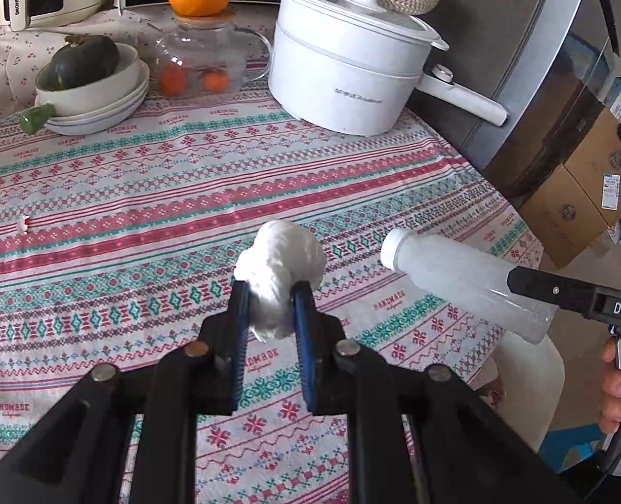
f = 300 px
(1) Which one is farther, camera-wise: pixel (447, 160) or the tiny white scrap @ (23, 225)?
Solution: pixel (447, 160)
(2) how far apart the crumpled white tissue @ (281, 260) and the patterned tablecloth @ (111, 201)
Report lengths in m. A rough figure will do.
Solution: 0.24 m
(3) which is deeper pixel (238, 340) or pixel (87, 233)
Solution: pixel (87, 233)
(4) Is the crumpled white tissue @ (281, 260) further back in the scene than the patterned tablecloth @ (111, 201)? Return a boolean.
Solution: false
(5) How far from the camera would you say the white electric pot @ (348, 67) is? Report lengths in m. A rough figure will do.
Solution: 0.31 m
